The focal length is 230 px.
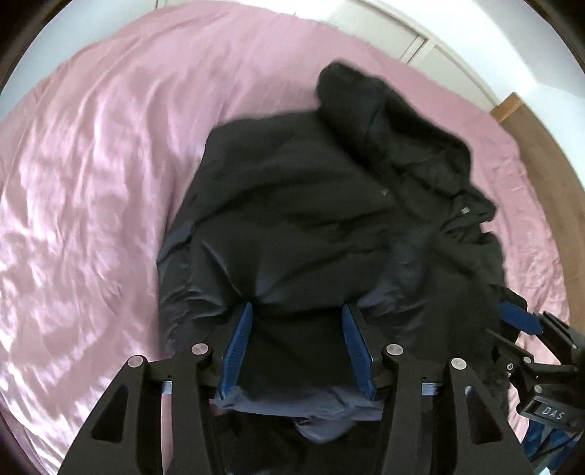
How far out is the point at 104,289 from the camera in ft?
0.42

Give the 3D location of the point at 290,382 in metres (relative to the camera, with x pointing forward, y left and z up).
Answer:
(0.098, 0.003, -0.067)

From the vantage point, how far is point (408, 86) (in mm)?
537

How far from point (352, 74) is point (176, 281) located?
0.26m

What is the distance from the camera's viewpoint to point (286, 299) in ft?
0.39

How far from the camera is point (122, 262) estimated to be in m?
0.14

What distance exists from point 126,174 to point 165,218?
0.227 ft

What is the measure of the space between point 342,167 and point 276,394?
152 mm

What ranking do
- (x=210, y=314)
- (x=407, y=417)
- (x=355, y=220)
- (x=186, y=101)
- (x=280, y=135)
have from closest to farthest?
1. (x=407, y=417)
2. (x=210, y=314)
3. (x=355, y=220)
4. (x=280, y=135)
5. (x=186, y=101)

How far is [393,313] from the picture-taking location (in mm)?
133

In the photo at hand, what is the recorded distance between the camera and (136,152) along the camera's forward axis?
17.3 centimetres

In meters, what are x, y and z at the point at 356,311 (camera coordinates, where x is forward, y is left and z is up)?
(0.104, -0.029, -0.030)

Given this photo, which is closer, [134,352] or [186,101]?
[134,352]

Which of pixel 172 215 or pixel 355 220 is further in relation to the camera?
pixel 172 215

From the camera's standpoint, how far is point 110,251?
14.0cm

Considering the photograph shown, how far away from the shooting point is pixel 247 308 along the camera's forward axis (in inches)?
4.24

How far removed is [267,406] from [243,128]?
200mm

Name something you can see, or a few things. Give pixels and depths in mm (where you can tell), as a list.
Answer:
- bed sheet (92, 182)
- jacket (312, 233): 132 mm
